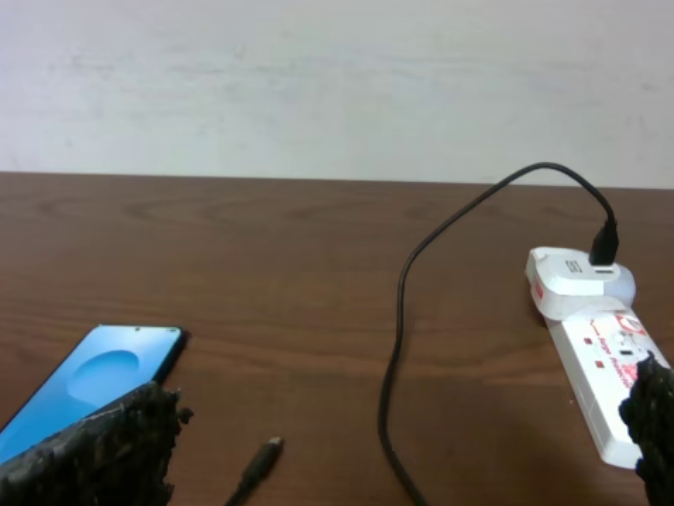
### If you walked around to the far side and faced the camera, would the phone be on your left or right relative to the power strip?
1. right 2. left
1

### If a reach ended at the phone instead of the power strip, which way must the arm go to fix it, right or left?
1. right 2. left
1

